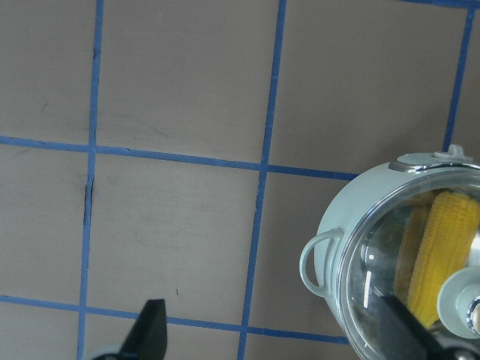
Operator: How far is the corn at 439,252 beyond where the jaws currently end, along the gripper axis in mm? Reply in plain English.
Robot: Estimated 227 millimetres.
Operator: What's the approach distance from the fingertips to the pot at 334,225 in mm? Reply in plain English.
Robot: The pot at 334,225: 235 millimetres.
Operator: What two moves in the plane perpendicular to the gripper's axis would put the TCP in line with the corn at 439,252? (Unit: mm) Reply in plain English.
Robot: You'd move 211 millimetres right and 47 millimetres down.
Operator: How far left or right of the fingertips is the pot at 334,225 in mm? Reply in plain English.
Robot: About 93 millimetres right, I think.
